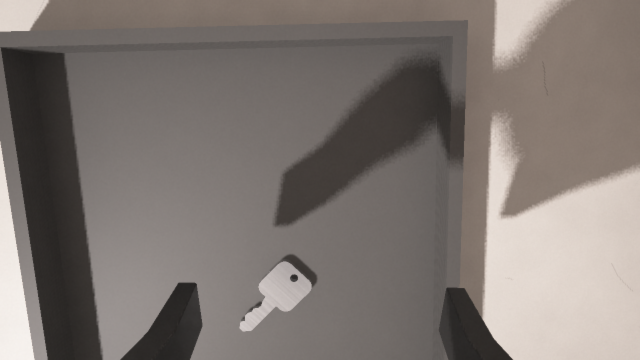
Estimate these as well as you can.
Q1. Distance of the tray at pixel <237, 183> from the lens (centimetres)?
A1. 19.4 centimetres.

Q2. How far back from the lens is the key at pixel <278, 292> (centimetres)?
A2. 20.0 centimetres.

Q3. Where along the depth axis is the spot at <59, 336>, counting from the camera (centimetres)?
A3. 19.5 centimetres.

